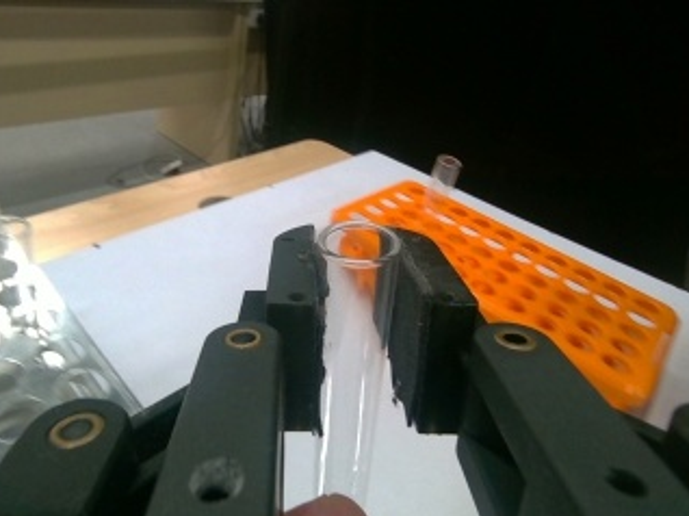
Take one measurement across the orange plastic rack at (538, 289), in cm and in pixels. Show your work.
Physical span ≈ 24.4 cm
Edges: (389, 188), (661, 369)
Span in the image = √((661 - 389)² + (369 - 188)²) = 327 px
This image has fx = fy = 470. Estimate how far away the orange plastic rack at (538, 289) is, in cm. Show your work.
Distance from the camera = focal length × physical span / span in the image = 470 × 24.4 / 327 = 35.1 cm
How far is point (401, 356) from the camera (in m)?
0.091
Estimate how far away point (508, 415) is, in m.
0.063
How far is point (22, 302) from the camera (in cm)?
21.9
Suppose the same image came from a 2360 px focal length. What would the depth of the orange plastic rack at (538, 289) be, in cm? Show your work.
Distance from the camera = focal length × physical span / span in the image = 2360 × 24.4 / 327 = 176.1 cm
